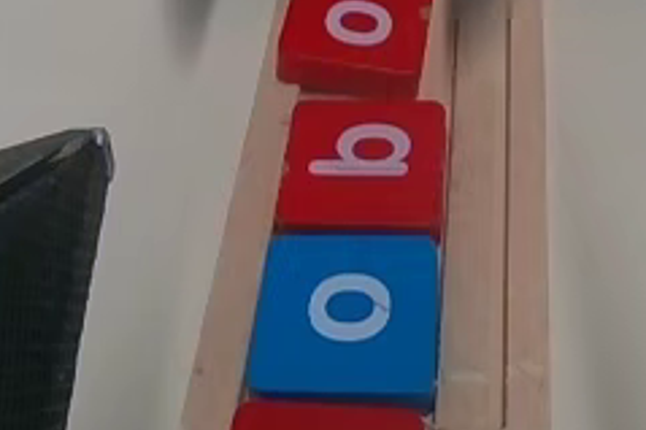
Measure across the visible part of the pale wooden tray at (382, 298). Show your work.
Physical size ≈ 5.9 cm
Edge pixels: (215, 288), (547, 309)
Size in pixels = √((547 - 215)² + (309 - 288)²) = 333 px
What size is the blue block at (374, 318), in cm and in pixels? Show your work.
Physical size ≈ 3.1 cm
Edge pixels: (257, 309), (438, 324)
Size in pixels = √((438 - 257)² + (324 - 309)²) = 182 px
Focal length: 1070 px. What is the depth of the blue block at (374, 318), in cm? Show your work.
Depth = focal length · physical size / size in pixels = 1070 · 3.1 / 182 = 18.2 cm
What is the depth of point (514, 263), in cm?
19.2
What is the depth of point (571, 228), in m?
0.201
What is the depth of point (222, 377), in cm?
18.0
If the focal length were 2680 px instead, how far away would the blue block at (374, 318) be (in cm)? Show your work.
Depth = focal length · physical size / size in pixels = 2680 · 3.1 / 182 = 45.6 cm
